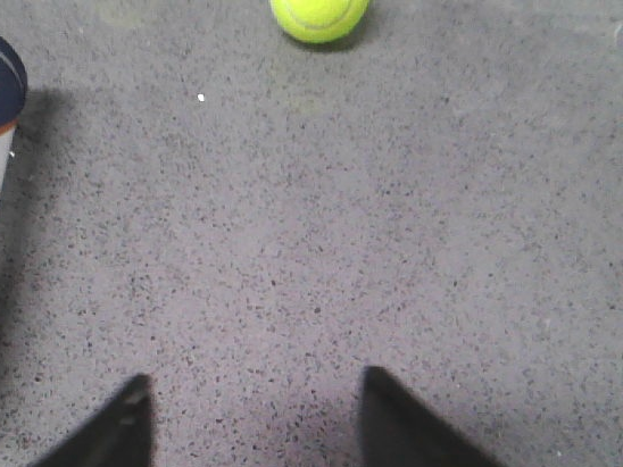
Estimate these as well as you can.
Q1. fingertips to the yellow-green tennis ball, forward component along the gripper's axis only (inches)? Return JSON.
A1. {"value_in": 11.2}

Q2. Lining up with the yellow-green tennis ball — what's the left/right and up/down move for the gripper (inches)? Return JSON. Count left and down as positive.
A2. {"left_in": -1.2, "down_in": -3.4}

